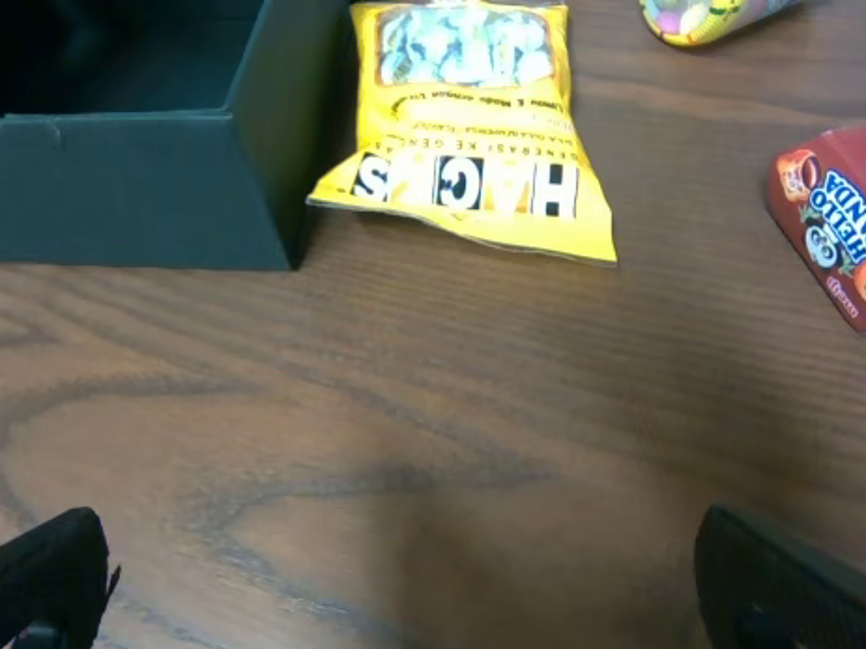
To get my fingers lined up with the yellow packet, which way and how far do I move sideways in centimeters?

right 2.8 cm

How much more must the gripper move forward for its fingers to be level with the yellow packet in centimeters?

16.4 cm

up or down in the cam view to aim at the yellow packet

up

